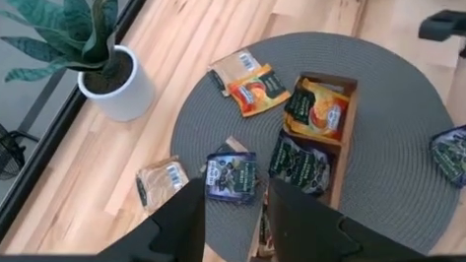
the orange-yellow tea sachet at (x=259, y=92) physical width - 72 mm
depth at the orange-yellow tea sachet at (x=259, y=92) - 471 mm
